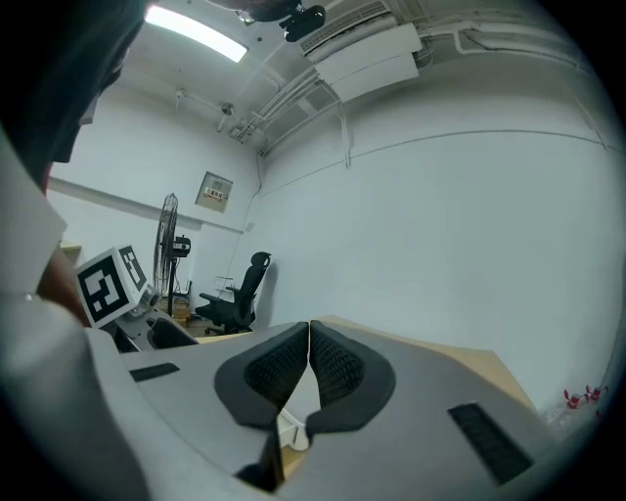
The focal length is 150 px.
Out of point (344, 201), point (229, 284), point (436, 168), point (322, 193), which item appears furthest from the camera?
point (229, 284)

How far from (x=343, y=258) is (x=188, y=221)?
2.137 metres

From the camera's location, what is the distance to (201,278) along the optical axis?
6.081 ft

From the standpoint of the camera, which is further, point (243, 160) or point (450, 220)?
point (243, 160)

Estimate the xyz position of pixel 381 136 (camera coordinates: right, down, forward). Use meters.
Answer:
(0.612, -1.001, 1.065)

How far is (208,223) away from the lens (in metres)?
1.907

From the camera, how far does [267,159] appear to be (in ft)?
7.973

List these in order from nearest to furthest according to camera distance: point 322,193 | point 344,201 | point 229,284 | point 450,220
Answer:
point 450,220 < point 344,201 < point 322,193 < point 229,284

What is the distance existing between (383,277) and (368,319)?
0.975 ft

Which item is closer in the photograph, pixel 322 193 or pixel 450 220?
pixel 450 220

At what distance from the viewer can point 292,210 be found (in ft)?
5.412

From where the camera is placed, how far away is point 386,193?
3.190 ft

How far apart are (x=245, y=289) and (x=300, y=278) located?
21.37 inches

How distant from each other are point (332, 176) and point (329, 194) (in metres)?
0.196

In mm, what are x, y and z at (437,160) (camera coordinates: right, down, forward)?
(846, -597, 742)

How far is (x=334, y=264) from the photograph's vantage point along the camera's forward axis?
116.2 cm

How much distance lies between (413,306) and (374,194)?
0.819 meters

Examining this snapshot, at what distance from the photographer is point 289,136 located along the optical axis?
196.7 cm

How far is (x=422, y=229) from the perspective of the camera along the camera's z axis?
0.778 metres

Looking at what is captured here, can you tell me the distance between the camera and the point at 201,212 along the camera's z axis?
5.973 feet

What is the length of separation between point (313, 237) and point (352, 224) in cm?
39.9

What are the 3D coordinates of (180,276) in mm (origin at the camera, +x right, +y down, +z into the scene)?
(-1877, 394, 1657)

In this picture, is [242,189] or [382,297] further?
[242,189]
